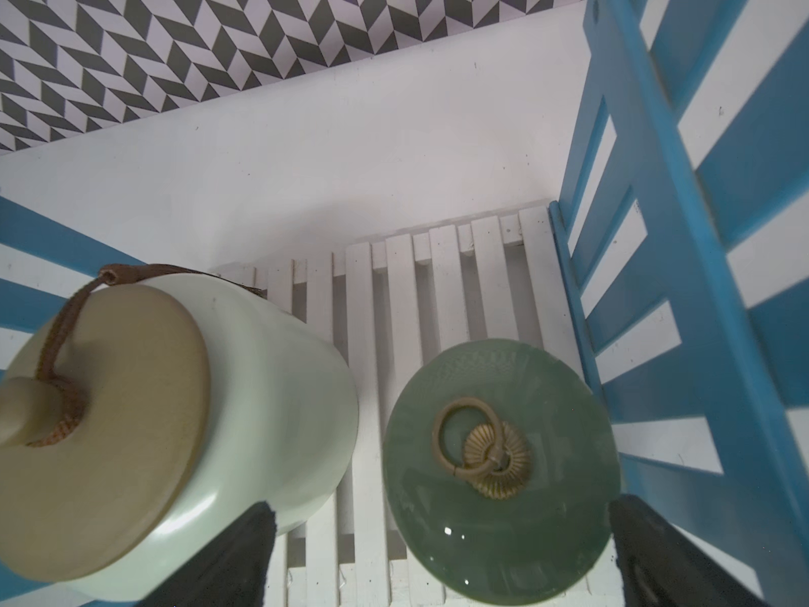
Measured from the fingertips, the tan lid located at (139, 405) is 0.116m away.
